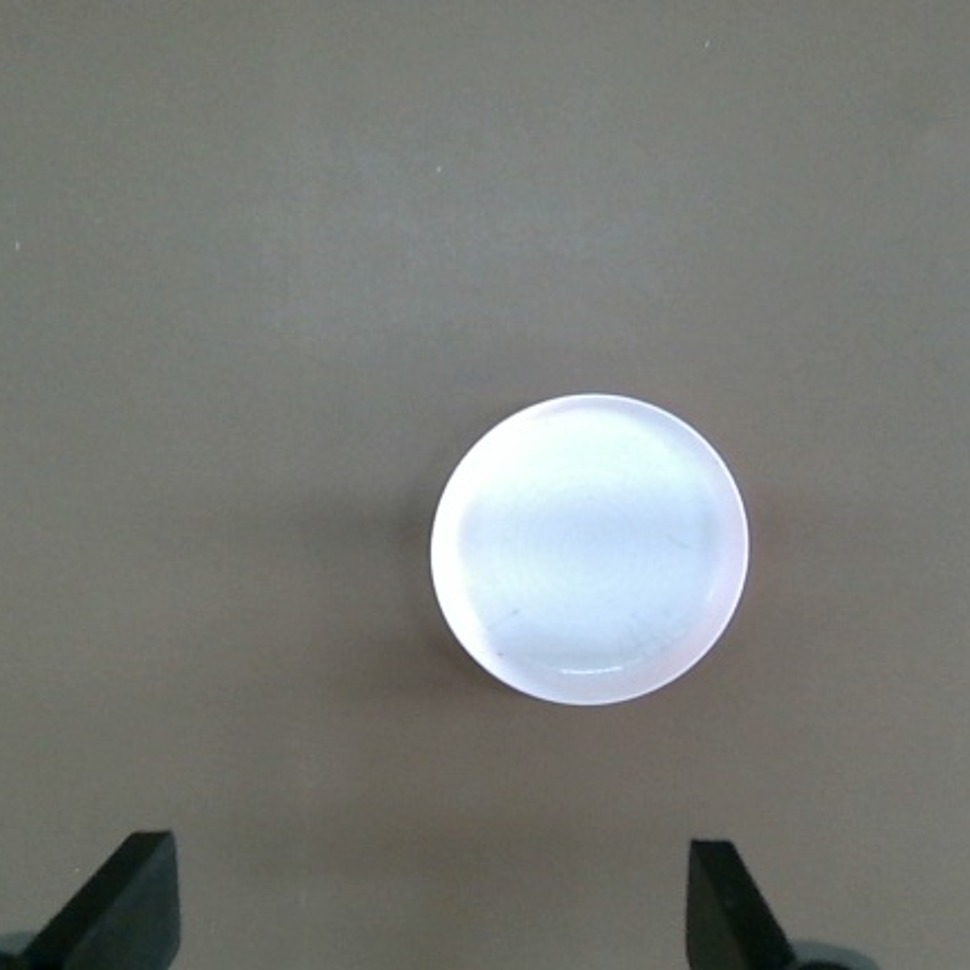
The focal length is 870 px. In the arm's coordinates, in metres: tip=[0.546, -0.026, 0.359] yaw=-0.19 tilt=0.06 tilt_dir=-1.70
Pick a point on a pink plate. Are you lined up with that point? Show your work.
Pink plate: at (589, 546)
Going straight down, the gripper lands at: (470, 539)
Error right in the image ≈ 0.070 m
Error up in the image ≈ -0.006 m
Image right, in the arm's axes = (cos(yaw), sin(yaw)) = (cos(-0.19), sin(-0.19)) = (0.982, -0.189)
Image up, in the arm's axes = (-sin(yaw), cos(yaw)) = (0.189, 0.982)
Move = error right × image right + error up × image up = 0.070 × (0.982, -0.189) + (-0.006) × (0.189, 0.982) = (0.068, -0.019) m
Goal = tip + move = (0.546, -0.026) + (0.068, -0.019) = (0.614, -0.045) m
Distance to move = √(0.068² + (-0.019)²) = 0.071 m
Lined up (within 0.02 m)? 0.071 ≥ 0.02, so no
